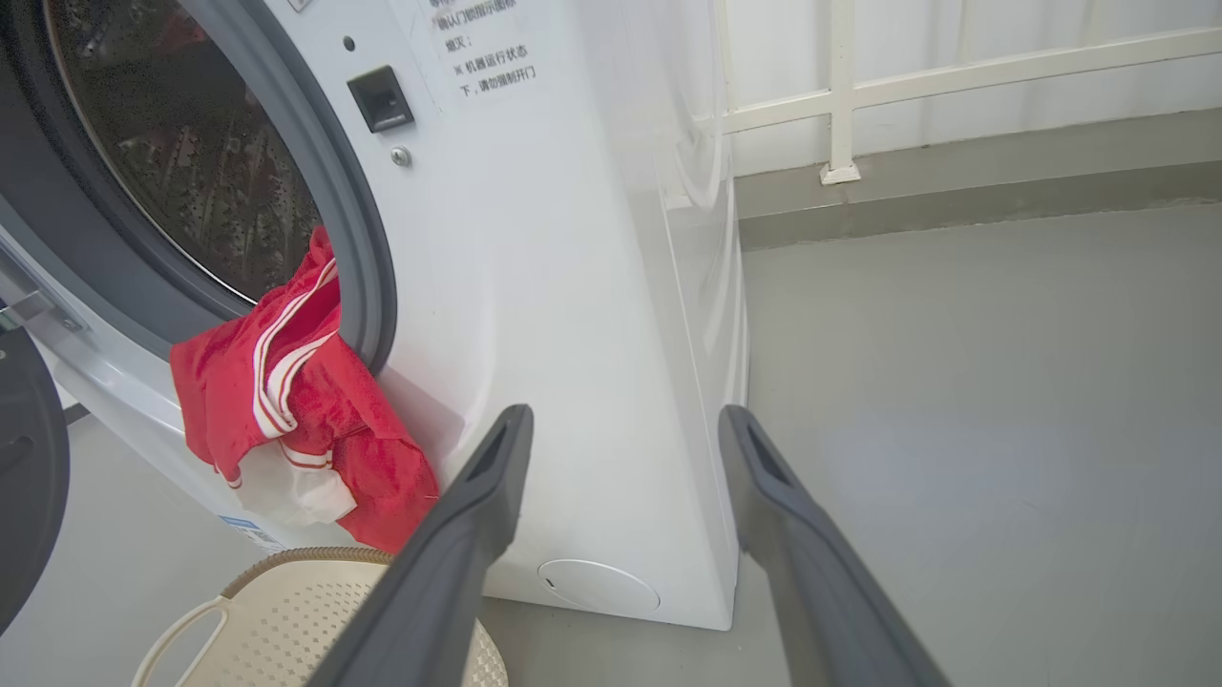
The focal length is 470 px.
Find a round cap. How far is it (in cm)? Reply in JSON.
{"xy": [600, 584], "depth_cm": 35.8}
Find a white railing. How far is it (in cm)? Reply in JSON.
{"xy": [841, 94], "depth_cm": 72.7}
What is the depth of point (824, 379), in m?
0.581
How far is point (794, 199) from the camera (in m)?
0.799
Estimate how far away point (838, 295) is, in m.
0.689
